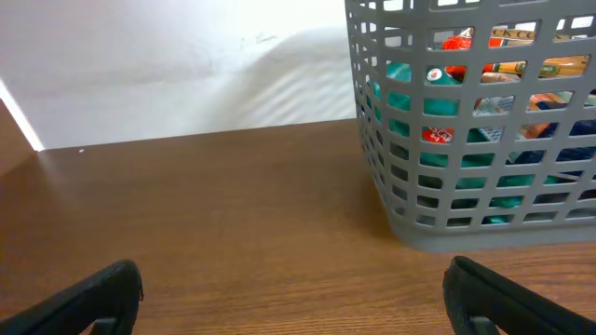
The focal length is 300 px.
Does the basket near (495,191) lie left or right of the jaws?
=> right
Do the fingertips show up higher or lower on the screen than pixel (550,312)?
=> higher
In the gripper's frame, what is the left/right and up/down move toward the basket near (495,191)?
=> right 16.3cm, then down 5.4cm
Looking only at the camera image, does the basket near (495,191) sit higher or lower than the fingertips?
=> higher
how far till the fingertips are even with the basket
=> roughly 14.4cm
